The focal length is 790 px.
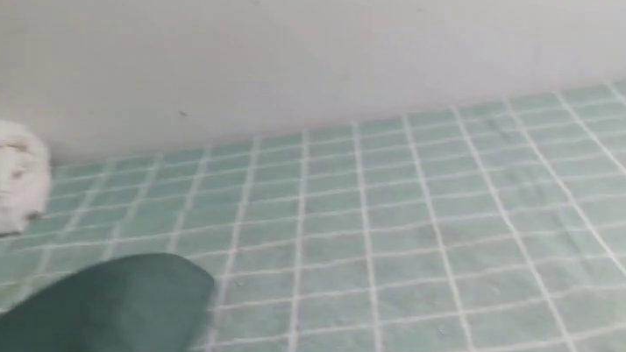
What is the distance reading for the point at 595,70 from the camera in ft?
2.557

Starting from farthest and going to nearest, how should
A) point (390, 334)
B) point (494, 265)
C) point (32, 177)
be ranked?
point (32, 177)
point (494, 265)
point (390, 334)

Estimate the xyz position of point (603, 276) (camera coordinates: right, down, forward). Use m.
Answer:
(0.171, 0.059, 0.464)

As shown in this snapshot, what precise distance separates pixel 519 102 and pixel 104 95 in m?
0.404

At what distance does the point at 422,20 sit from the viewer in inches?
29.75

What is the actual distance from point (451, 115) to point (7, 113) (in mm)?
436

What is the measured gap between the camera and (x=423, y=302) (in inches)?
18.32

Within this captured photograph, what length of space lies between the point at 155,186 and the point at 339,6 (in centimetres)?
23.8

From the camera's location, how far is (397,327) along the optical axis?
0.445 meters

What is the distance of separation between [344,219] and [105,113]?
0.323 metres

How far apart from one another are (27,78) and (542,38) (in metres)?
0.496

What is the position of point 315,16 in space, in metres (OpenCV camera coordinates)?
(0.002, -0.149, 0.754)

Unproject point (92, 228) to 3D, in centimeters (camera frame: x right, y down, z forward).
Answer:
(-17.7, 4.2, 63.9)

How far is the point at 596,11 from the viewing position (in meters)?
0.752

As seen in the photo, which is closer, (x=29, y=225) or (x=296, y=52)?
(x=29, y=225)

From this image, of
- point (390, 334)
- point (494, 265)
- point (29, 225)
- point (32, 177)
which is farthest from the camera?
point (32, 177)

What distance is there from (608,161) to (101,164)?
465mm

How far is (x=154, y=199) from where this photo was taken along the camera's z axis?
676mm

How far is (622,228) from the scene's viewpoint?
1.681 ft

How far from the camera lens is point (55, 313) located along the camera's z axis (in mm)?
425

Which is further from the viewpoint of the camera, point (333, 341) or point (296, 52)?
point (296, 52)

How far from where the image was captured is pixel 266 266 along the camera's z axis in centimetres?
53.7

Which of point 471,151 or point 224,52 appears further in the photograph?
point 224,52
